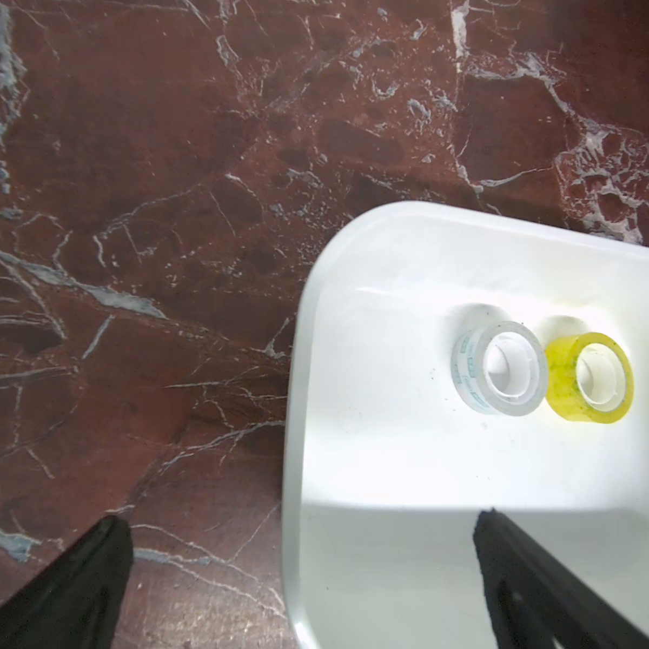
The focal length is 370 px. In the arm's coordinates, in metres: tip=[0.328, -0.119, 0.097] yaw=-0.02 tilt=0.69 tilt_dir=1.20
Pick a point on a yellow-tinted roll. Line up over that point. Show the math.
Yellow-tinted roll: at (559, 383)
Spot straight below the gripper: (254, 466)
Gap right in the picture ≈ 0.170 m
Gap up in the picture ≈ 0.036 m
Picture right, in the arm's axes = (cos(yaw), sin(yaw)) = (cos(-0.02), sin(-0.02)) = (1.000, -0.020)
Picture up, in the arm's axes = (-sin(yaw), cos(yaw)) = (0.020, 1.000)
Move = gap right × picture right + gap up × picture up = 0.170 × (1.000, -0.020) + 0.036 × (0.020, 1.000) = (0.171, 0.033) m
Target = tip + move = (0.328, -0.119) + (0.171, 0.033) = (0.499, -0.086) m
Distance to move = √(0.171² + 0.033²) = 0.174 m
Lined up already (within 0.02 m)? 0.174 ≥ 0.02, so no
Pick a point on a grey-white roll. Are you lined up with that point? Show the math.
Grey-white roll: at (467, 360)
Spot straight below the gripper: (254, 466)
Gap right in the picture ≈ 0.112 m
Gap up in the picture ≈ 0.047 m
Picture right, in the arm's axes = (cos(yaw), sin(yaw)) = (cos(-0.02), sin(-0.02)) = (1.000, -0.020)
Picture up, in the arm's axes = (-sin(yaw), cos(yaw)) = (0.020, 1.000)
Move = gap right × picture right + gap up × picture up = 0.112 × (1.000, -0.020) + 0.047 × (0.020, 1.000) = (0.113, 0.045) m
Target = tip + move = (0.328, -0.119) + (0.113, 0.045) = (0.441, -0.074) m
Distance to move = √(0.113² + 0.045²) = 0.122 m
Lined up (within 0.02 m)? 0.122 ≥ 0.02, so no
